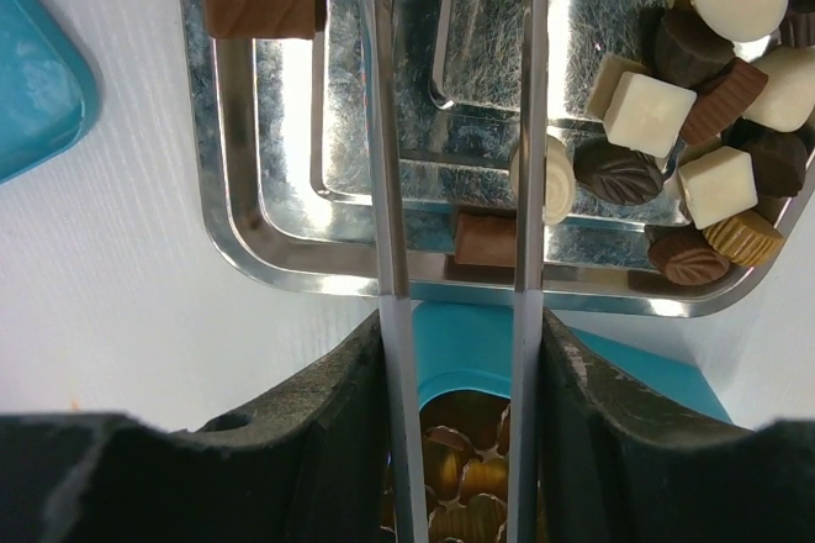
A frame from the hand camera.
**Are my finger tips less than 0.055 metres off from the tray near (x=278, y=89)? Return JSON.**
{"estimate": false}

